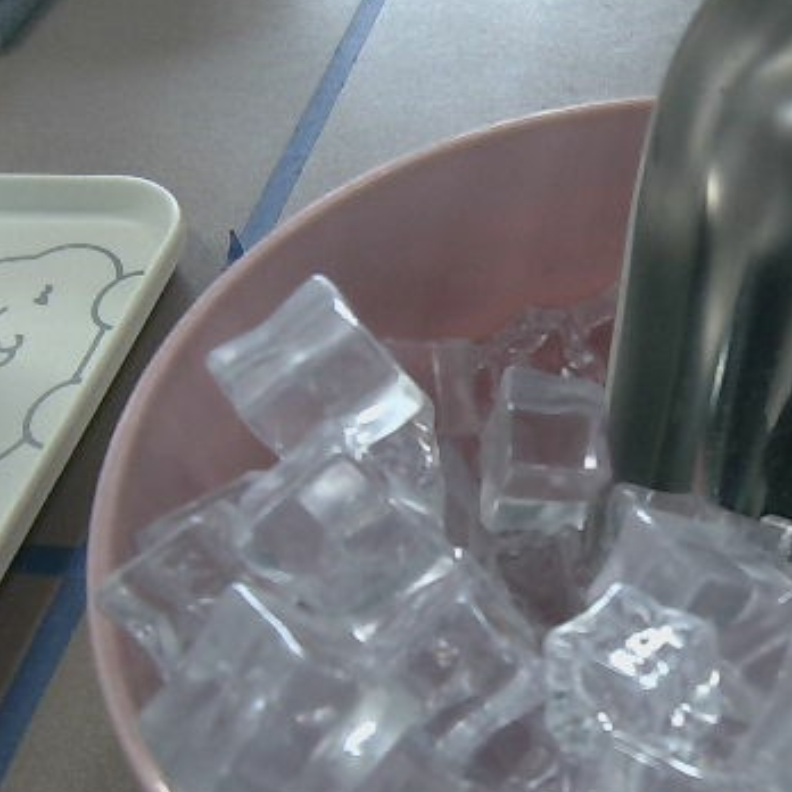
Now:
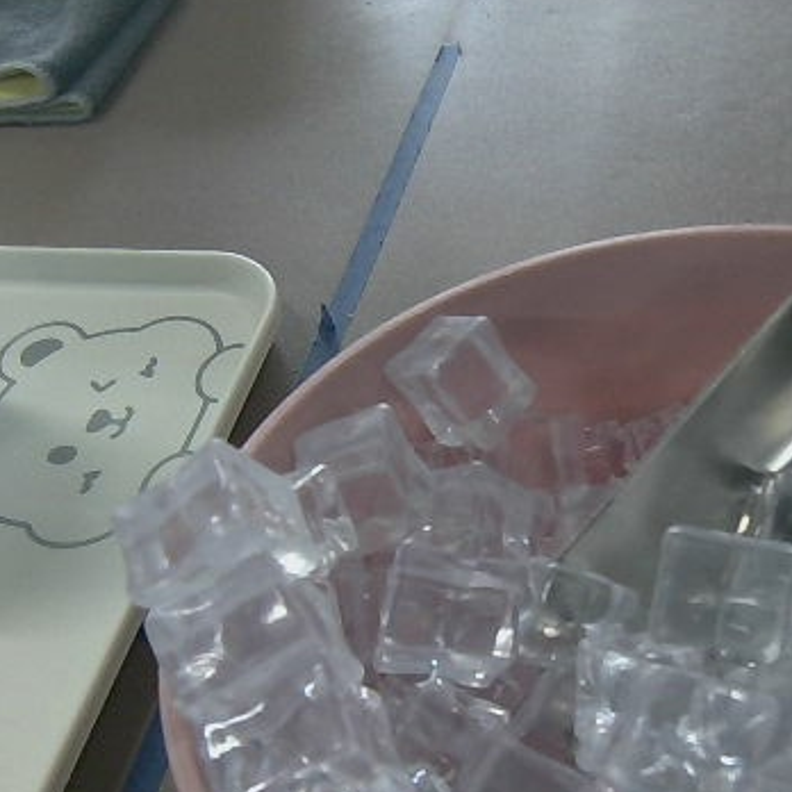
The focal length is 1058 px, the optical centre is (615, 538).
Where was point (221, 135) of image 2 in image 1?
[135, 67]
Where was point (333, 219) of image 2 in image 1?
[249, 149]
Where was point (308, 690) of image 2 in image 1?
moved
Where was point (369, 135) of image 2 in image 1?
[291, 67]
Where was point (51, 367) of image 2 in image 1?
out of view
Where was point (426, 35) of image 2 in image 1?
out of view
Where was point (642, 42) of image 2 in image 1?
out of view
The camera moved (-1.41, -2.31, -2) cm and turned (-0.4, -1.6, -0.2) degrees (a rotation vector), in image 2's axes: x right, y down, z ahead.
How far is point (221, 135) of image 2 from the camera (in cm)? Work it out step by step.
In image 1: (135, 67)
Lens distortion: small
Without the rotation = (135, 67) rotated by (0.4, 1.6, 0.2) degrees = (170, 62)
Parallax in y = 62 - 135 = -73 px
Pixels from centre = 62 - 538 = -476 px
Depth = (focal length * move down - pixels from centre * move ahead) / parallax = (1058 * (-2.31) - (-476) * (-2)) / (-73) = (-2443.98 - 952) / (-73) = -3395.98 / (-73) = 46.5 cm
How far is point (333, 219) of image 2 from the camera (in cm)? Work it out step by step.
In image 1: (249, 149)
Lens distortion: small
Without the rotation = (249, 149) rotated by (0.4, 1.6, 0.2) degrees = (282, 143)
Parallax in y = 143 - 219 = -76 px
Pixels from centre = 143 - 538 = -395 px
Depth = (focal length * move down - pixels from centre * move ahead) / parallax = (1058 * (-2.31) - (-395) * (-2)) / (-76) = (-2443.98 - 790) / (-76) = -3233.98 / (-76) = 42.6 cm
